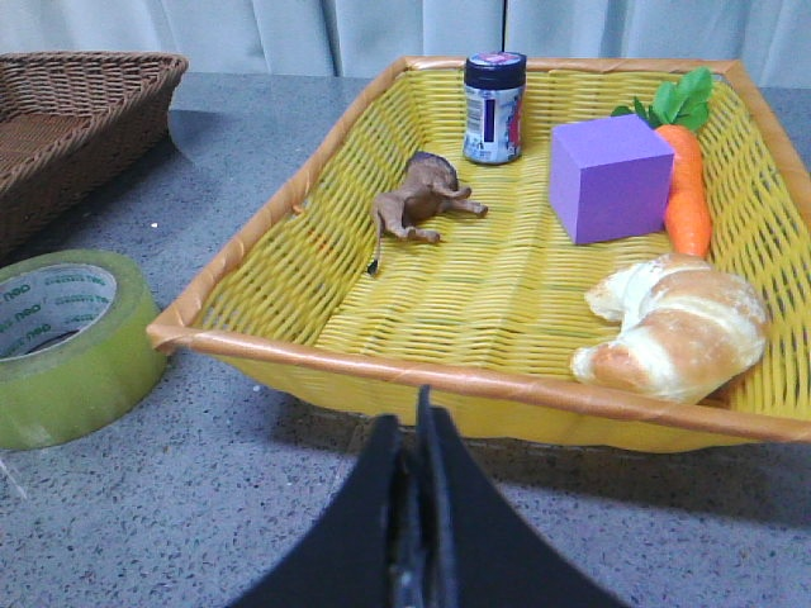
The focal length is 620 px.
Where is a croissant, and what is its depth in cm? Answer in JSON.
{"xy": [693, 319], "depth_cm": 27.5}
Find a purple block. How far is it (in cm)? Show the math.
Pixel: (612, 164)
Opposite edges: (550, 187), (670, 169)
Size in the image = √((670 − 550)² + (187 − 169)²) = 121 px
Physical size ≈ 8.0 cm
Depth = focal length × physical size ÷ size in the image = 620 × 8.0 ÷ 121 = 41.0 cm
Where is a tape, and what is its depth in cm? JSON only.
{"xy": [80, 361], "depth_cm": 30.6}
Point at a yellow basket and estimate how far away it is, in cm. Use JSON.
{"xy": [477, 316], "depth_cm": 36.2}
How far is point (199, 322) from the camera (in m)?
0.281
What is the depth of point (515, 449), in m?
0.301
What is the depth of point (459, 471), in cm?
8.9
